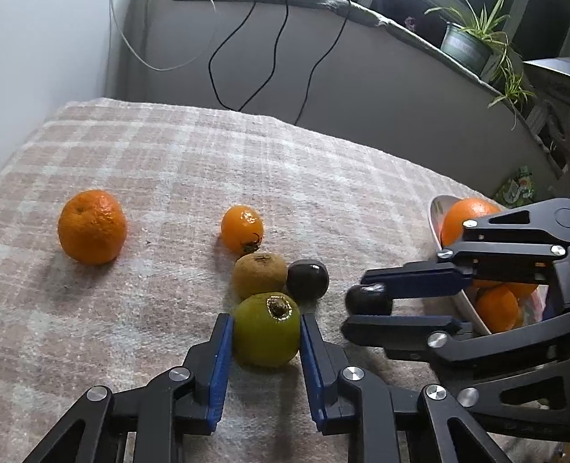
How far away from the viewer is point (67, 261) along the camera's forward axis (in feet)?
0.379

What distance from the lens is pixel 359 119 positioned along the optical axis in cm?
59.4

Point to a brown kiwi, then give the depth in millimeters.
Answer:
(259, 275), 132 millimeters

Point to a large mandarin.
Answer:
[92,227]

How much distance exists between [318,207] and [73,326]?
0.593ft

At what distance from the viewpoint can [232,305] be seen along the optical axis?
135 mm

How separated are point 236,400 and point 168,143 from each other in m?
0.198

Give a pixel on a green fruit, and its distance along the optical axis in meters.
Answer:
[266,330], 0.106 meters

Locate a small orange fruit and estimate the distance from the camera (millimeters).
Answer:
[241, 228], 150 millimeters

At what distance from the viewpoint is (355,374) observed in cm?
7.7

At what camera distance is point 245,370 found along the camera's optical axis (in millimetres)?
113

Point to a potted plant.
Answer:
(470, 39)

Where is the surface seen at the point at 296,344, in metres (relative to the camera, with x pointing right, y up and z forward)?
(0.005, -0.047, 0.110)

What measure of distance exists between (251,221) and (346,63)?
496 millimetres

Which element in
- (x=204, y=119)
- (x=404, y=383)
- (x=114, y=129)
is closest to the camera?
(x=404, y=383)

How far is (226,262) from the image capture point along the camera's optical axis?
0.151 meters

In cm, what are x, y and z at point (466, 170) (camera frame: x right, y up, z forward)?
(58.5, 20.5, 73.8)

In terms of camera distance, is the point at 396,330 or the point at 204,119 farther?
the point at 204,119

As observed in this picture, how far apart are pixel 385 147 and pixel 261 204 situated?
0.572 m

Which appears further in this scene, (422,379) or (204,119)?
(204,119)

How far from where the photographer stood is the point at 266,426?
0.318 ft

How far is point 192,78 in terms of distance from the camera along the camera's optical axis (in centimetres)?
46.2
